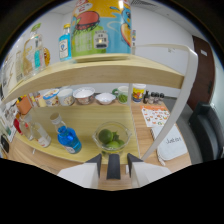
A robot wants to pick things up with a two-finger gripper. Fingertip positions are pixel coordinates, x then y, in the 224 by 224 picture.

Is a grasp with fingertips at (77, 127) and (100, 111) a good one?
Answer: No

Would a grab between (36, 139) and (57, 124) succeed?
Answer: No

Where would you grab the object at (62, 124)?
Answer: [[50, 138], [74, 121]]

